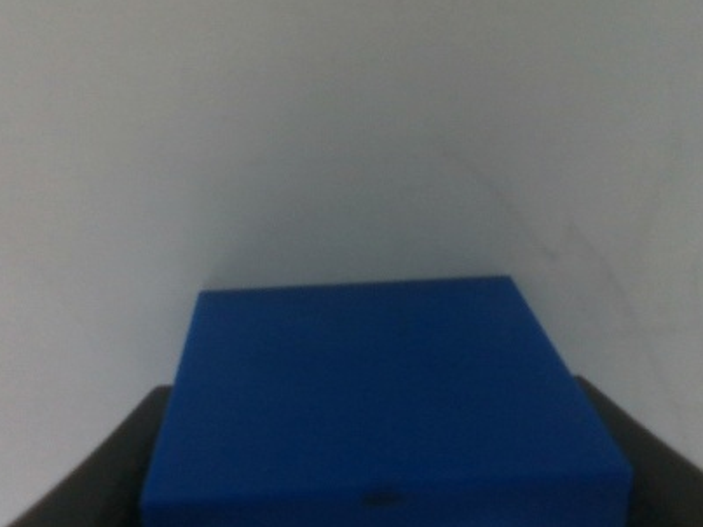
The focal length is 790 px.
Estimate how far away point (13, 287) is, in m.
0.12
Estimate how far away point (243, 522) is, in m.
0.09
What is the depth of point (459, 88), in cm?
12.0
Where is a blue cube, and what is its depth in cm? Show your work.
Position in the image: (382, 433)
Endpoints: (164, 419), (599, 419)
Apparent size = 599 - 164 = 435 px
True size ~ 5.5 cm
Depth = focal length * true size / apparent size = 790 * 5.5 / 435 = 10.0 cm
